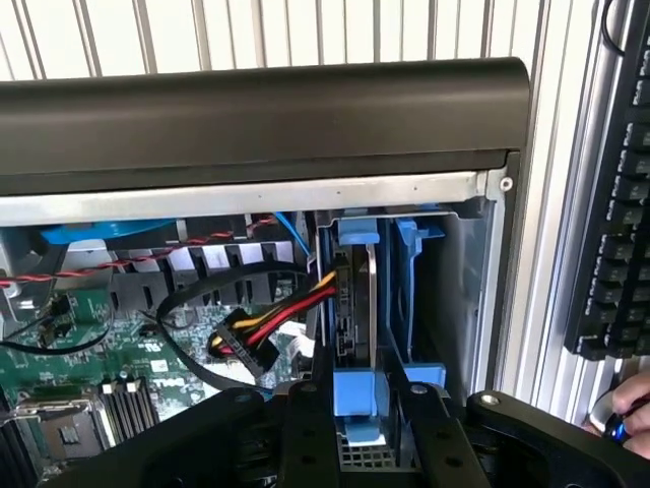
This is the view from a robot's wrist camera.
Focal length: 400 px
- real distance point [626, 134] to point [429, 346] (millimeters): 218
- real distance point [615, 273] to point [341, 20] (millimeters): 284
- real distance point [551, 240] to point [293, 422] (millimeters): 327
- camera distance point [615, 273] minus point [429, 346] (millimeters): 73
- point [551, 240] camera depth (millimeters): 342
- farther from viewpoint point [184, 379] vs point [626, 134]: point [184, 379]
- point [341, 20] camera depth (millimeters): 278
